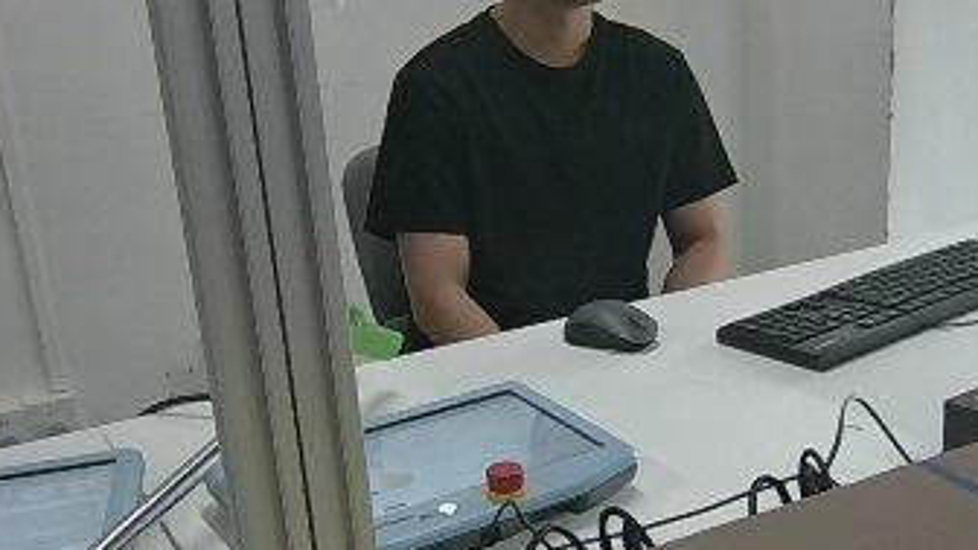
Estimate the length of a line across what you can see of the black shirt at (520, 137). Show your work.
Physical size: about 40.5 cm
Edge pixels: (413, 58), (652, 234)
Size in the image = sqrt((652 - 413)^2 + (234 - 58)^2) = 297 px
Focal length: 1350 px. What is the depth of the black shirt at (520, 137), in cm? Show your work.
Depth = focal length * physical size / size in the image = 1350 * 40.5 / 297 = 184.1 cm
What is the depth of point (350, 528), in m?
0.637
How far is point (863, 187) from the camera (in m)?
2.492
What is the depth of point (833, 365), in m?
1.322
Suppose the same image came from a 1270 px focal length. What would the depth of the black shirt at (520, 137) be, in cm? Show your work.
Depth = focal length * physical size / size in the image = 1270 * 40.5 / 297 = 173.2 cm
